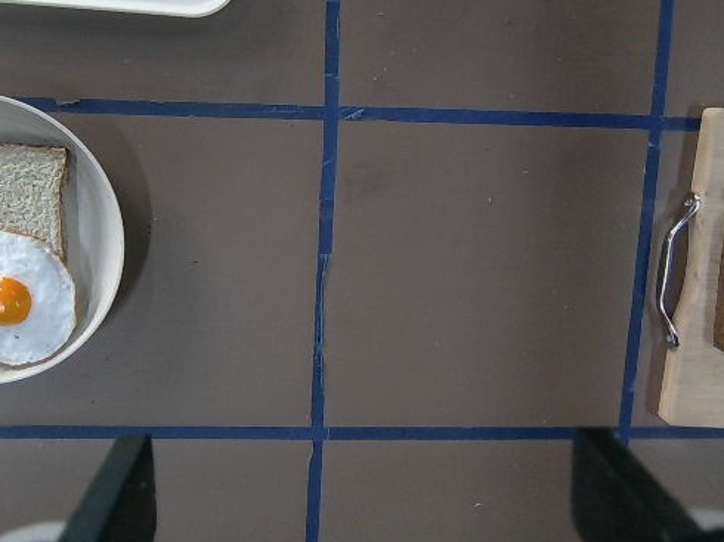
The fried egg lies to the gripper's left.
Measured along the approach axis, the fingertips are short of the fried egg by 12 inches.
